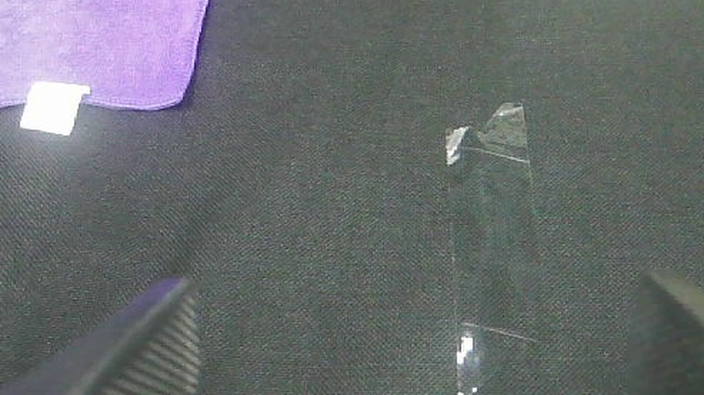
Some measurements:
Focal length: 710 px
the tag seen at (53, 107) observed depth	15.1 inches
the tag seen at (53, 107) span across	1.1 inches
